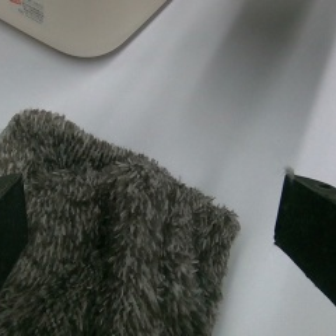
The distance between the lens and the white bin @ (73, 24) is 16.6 cm.
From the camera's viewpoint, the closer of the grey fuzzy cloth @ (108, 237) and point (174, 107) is the grey fuzzy cloth @ (108, 237).
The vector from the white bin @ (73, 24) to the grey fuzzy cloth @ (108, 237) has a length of 12.2 cm.
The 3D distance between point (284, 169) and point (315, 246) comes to 10.8 cm.
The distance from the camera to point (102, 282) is 11.5 cm.
